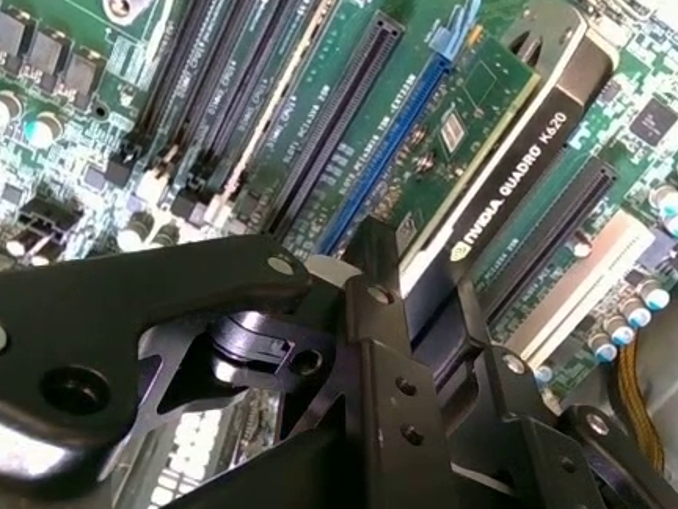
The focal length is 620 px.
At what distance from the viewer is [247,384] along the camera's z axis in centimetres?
10.9

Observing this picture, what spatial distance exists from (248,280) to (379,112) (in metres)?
0.106

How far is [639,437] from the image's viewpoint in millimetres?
197

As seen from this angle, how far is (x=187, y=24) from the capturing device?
184 millimetres

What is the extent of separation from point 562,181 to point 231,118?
0.107m

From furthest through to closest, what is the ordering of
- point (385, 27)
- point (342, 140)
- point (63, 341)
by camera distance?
point (342, 140) > point (385, 27) > point (63, 341)

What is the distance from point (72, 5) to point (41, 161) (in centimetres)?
5.0

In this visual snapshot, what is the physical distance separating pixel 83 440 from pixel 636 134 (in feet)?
0.605

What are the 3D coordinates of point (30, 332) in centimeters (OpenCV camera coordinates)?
(-3.5, 0.9, 7.2)

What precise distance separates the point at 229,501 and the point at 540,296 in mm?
174

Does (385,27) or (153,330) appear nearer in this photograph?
(153,330)

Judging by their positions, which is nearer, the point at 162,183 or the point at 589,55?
the point at 589,55

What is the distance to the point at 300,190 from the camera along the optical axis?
20.5 cm

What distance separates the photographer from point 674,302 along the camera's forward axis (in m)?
0.218

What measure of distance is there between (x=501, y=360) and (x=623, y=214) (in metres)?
0.105

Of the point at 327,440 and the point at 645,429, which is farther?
the point at 645,429

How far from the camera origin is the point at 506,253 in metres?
0.213

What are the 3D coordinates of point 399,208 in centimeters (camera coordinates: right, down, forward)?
(2.0, -1.5, 20.1)

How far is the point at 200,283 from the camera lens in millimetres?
94

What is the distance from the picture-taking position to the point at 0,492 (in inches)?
2.48

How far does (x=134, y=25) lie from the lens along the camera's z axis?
185mm

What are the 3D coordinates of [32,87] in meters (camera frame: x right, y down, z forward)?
(-0.091, -0.050, 0.195)

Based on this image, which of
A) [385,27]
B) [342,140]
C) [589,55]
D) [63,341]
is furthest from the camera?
[342,140]
